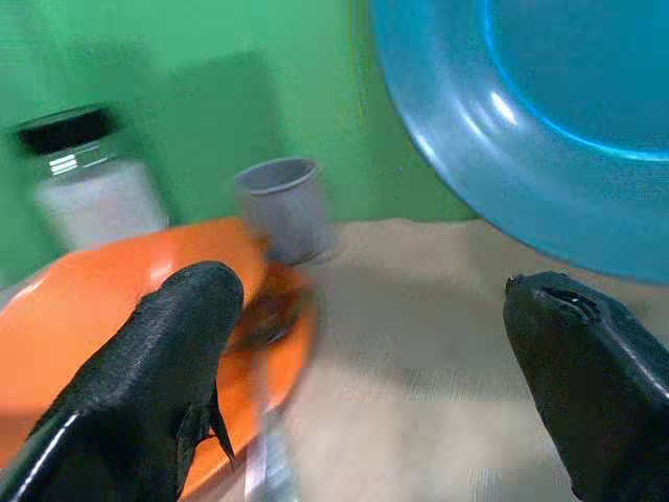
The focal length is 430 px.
<question>From the camera, how far is the point at 471,91 (centimeters)? Just the number.</question>
<answer>19.6</answer>
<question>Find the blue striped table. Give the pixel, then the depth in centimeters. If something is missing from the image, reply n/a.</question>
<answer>n/a</answer>
<question>The point at 480,166 or the grey cup, which one's closer? If something is missing from the image, reply n/a.</question>
<answer>point at 480,166</answer>
<question>Find the distance between the point at 262,225 and the point at 412,293. Answer in centimeters. Just the number.</question>
<answer>13.8</answer>
